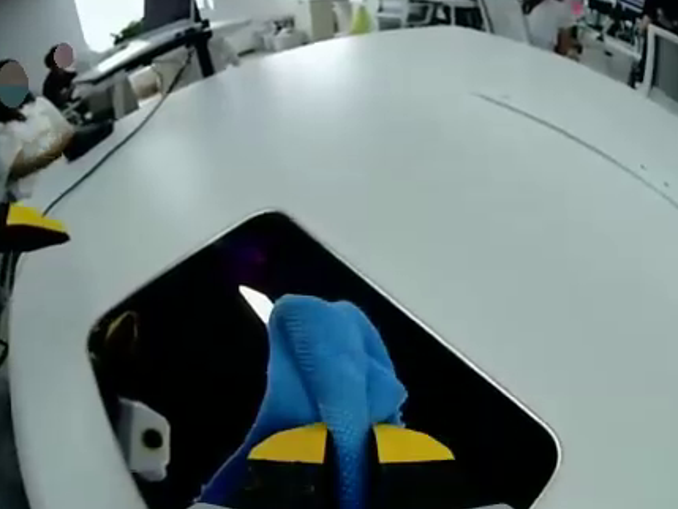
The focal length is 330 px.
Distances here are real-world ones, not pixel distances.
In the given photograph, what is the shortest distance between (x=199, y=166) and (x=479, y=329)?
10.94 inches

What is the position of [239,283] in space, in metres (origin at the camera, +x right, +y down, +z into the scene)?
(-0.058, 0.017, 0.187)

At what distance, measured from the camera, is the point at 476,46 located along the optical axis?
0.607 metres

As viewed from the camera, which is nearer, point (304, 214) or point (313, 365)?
point (313, 365)

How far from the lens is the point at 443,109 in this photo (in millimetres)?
339

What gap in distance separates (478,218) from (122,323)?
241mm

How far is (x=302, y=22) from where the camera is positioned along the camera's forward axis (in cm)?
375.5

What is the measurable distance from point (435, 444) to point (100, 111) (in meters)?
2.730

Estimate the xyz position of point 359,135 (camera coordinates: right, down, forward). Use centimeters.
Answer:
(2.0, -11.3, 30.2)

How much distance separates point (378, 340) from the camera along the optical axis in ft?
0.417

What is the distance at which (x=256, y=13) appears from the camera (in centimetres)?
370.5

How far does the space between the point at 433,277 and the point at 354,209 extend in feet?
0.248

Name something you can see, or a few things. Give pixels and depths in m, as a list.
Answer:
- blue cleaning cloth (327, 359): 0.111 m

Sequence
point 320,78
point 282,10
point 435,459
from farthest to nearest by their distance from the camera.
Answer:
1. point 282,10
2. point 320,78
3. point 435,459

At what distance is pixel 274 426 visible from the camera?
109mm

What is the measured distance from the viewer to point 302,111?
1.174 ft

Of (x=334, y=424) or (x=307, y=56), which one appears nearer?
(x=334, y=424)

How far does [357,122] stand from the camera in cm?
32.4
